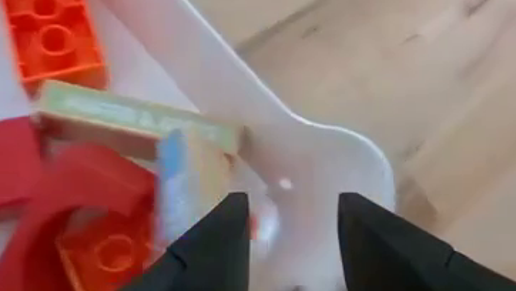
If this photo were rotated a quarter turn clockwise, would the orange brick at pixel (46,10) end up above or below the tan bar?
above
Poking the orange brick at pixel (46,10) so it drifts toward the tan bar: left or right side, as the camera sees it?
left
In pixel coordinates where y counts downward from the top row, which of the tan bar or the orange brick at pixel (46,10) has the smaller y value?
the orange brick
